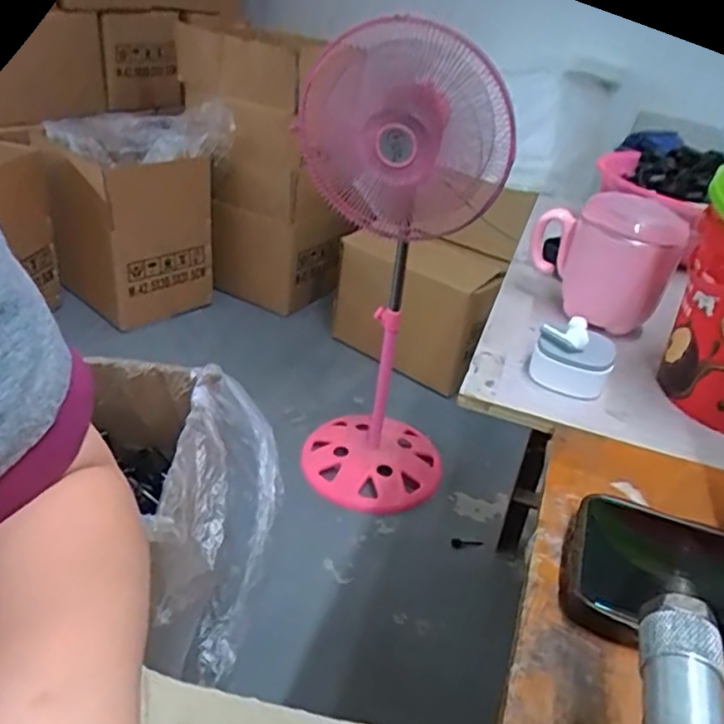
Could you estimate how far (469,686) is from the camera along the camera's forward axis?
39.89 inches

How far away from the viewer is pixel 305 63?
160.3 cm

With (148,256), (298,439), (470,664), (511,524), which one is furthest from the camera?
(148,256)

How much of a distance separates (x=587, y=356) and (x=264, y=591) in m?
0.963

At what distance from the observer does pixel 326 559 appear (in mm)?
1185

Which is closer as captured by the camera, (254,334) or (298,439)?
(298,439)

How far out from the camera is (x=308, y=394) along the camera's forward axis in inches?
68.32

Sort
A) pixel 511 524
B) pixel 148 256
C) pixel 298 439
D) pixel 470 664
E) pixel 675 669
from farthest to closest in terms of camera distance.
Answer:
pixel 148 256, pixel 298 439, pixel 511 524, pixel 470 664, pixel 675 669

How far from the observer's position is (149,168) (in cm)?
180.1

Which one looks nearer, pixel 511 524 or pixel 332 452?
pixel 511 524

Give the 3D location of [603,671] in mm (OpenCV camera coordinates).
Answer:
(100, 128, 267)

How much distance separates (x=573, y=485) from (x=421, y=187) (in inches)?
29.77

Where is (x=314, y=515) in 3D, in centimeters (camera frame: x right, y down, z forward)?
(-9.6, 30.7, 129.7)

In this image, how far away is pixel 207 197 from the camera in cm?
183.9

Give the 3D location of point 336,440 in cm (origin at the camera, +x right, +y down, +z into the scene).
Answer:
(-5.7, 17.6, 144.9)

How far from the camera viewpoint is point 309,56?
5.221ft

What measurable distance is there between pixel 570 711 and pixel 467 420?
1.293 m

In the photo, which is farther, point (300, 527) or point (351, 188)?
point (300, 527)

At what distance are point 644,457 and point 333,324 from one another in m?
1.502

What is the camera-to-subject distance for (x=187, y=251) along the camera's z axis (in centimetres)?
184.6

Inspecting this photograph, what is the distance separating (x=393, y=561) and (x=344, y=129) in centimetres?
76.1

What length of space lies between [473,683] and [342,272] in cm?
109.8

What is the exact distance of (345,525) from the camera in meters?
1.275
